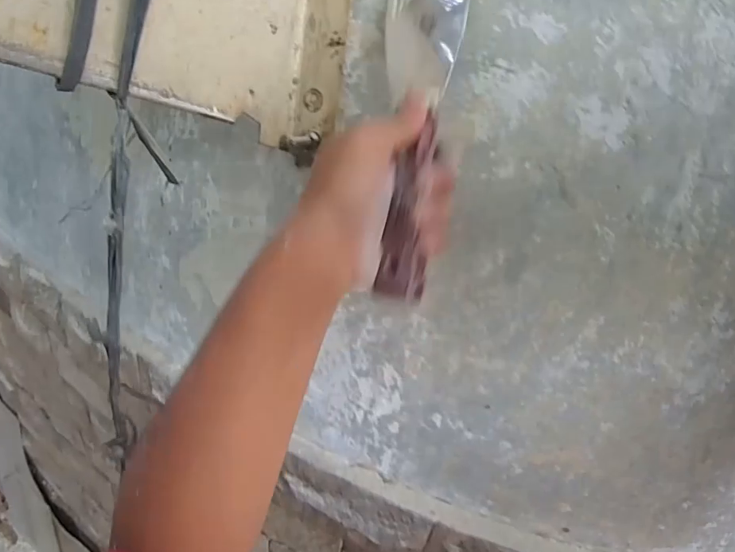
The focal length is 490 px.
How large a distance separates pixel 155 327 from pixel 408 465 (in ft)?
1.108

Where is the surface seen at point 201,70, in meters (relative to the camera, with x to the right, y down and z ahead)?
(-0.108, -0.126, 0.278)

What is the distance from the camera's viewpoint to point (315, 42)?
1.105 ft

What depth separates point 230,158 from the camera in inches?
16.38

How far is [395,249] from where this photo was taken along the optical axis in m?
0.268

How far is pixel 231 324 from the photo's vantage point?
0.240m

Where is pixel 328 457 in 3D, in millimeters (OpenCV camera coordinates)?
(-42, 180, 463)

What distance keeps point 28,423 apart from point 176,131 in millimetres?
1033

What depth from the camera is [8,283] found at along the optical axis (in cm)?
75.7

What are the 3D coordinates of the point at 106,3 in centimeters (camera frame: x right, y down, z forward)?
(-14.2, -13.6, 20.0)

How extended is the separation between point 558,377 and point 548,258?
91 millimetres

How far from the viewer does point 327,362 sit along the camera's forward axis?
43.3 centimetres

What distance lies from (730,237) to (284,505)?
0.502 meters

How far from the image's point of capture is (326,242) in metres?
0.242

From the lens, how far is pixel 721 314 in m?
0.262

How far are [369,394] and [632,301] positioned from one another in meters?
0.233

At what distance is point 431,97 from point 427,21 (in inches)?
2.56

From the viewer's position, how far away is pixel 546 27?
0.862 feet
